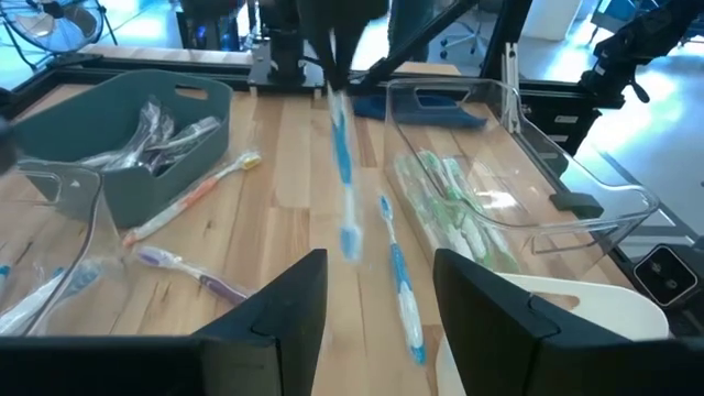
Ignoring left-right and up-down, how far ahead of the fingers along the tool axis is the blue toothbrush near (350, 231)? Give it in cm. Roughly 24.6 cm
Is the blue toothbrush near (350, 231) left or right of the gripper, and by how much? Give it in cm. Left: 1.5 cm
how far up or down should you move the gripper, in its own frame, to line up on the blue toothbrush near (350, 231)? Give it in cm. Down: 10.3 cm
